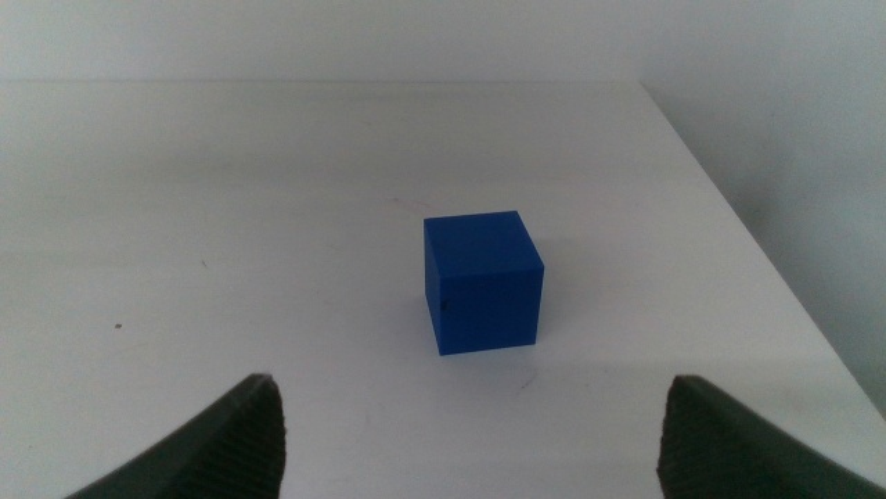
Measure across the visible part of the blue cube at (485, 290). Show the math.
True span ≈ 6.7 cm
Endpoints: (479, 215), (490, 348)
Span in the image = sqrt((490 - 479)^2 + (348 - 215)^2) = 133 px
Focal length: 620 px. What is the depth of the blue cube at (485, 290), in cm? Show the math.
Distance from the camera = focal length * true span / span in the image = 620 * 6.7 / 133 = 31.2 cm
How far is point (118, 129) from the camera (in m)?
0.538
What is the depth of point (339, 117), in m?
0.561
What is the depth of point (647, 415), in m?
0.280
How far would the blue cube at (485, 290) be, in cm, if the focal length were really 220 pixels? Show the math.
Distance from the camera = focal length * true span / span in the image = 220 * 6.7 / 133 = 11.1 cm
